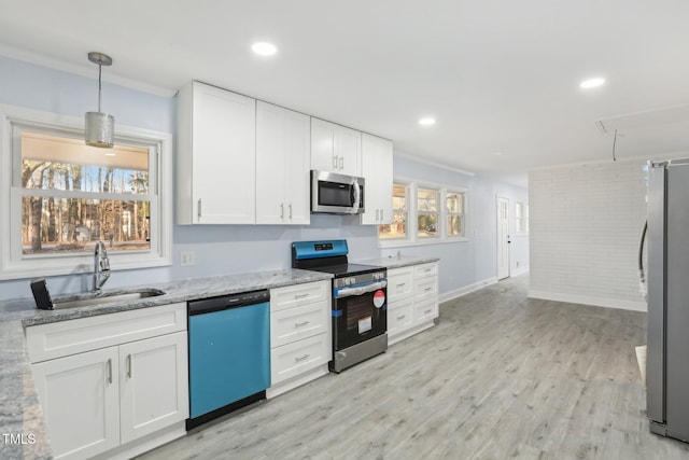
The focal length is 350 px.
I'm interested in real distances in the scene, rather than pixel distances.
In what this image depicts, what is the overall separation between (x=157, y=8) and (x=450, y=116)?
8.67 ft

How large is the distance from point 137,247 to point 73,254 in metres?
0.41

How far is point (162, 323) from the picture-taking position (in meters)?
2.17

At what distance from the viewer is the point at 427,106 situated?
126 inches

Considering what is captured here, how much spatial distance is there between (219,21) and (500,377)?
3424 millimetres

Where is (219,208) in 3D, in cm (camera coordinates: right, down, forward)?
(-99, -17, 277)

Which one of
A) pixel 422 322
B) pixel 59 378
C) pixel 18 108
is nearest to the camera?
pixel 59 378

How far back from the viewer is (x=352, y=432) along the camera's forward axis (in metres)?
2.34

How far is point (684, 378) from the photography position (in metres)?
2.21

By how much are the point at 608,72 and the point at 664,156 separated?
13.7 feet

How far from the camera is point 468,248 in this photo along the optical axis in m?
6.96

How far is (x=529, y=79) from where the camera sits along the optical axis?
8.55ft

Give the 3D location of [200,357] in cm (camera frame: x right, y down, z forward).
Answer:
(-94, 83, 232)

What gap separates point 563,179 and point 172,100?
6259 millimetres

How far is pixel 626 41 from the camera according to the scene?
2076 mm

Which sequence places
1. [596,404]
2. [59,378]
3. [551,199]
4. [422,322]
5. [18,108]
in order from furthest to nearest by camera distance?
[551,199]
[422,322]
[596,404]
[18,108]
[59,378]

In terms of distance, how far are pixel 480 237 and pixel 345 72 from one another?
19.1ft

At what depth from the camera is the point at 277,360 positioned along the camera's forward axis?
276cm

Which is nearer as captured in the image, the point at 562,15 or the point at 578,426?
the point at 562,15

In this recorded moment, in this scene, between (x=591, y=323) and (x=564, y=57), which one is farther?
(x=591, y=323)

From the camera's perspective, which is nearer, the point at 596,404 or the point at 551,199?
the point at 596,404

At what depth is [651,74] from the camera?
8.32ft

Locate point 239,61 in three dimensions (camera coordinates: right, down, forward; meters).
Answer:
(-0.70, -1.12, 2.36)
